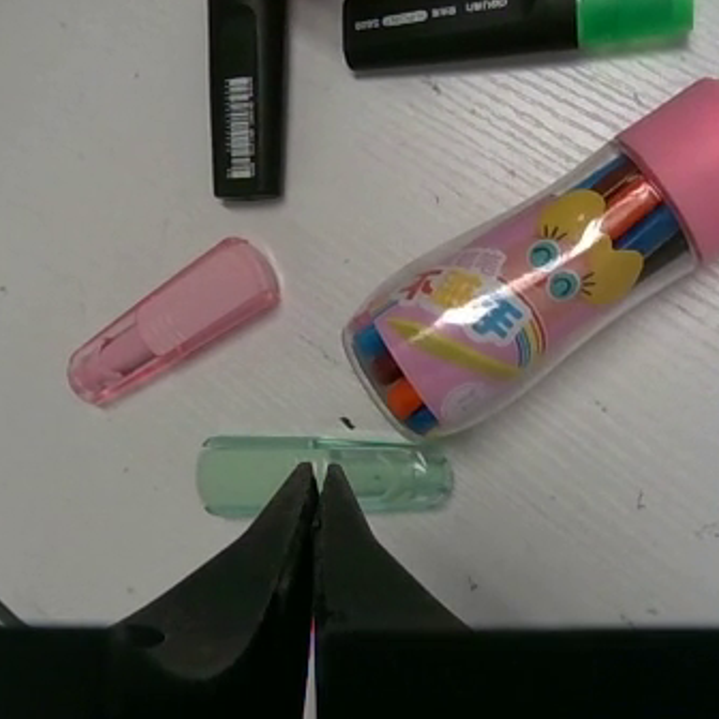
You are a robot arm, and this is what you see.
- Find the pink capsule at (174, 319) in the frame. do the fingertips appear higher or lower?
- lower
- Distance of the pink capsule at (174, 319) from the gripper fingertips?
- 154 mm
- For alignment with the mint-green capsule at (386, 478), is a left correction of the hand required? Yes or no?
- no
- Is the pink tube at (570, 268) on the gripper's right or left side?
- right
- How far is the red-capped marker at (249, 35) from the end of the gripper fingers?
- 182 mm
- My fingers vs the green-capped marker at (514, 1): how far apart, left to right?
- right 53 mm
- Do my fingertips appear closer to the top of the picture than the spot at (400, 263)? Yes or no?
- no
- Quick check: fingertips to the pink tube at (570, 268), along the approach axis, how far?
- 81 mm
